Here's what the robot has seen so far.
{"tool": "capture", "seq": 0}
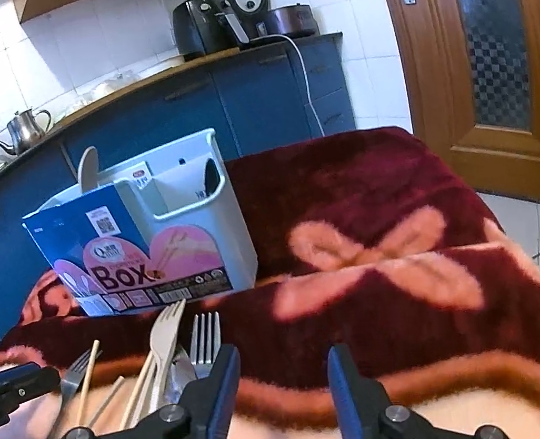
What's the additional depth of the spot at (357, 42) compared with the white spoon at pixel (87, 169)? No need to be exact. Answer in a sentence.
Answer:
Depth difference is 1.03 m.
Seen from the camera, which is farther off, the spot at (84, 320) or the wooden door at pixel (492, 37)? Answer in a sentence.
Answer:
The wooden door at pixel (492, 37) sits farther back.
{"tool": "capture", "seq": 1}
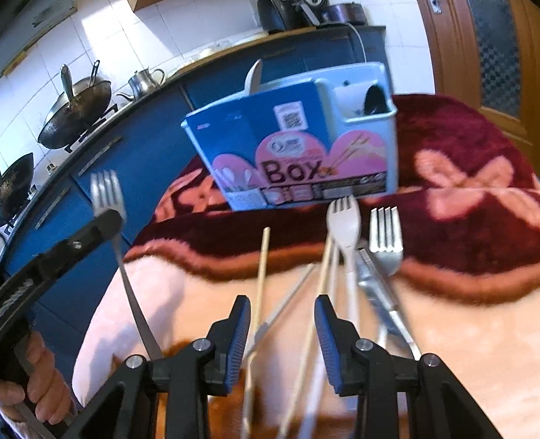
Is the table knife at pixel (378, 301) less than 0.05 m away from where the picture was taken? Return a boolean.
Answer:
false
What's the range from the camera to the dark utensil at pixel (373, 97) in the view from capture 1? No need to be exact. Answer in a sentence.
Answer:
That's 0.18 m.
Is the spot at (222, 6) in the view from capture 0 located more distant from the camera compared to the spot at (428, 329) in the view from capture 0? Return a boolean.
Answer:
true
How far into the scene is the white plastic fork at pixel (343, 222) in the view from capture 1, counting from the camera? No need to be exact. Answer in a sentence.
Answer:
The depth is 0.17 m.
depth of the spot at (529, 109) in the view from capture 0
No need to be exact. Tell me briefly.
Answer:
0.93 m from the camera.
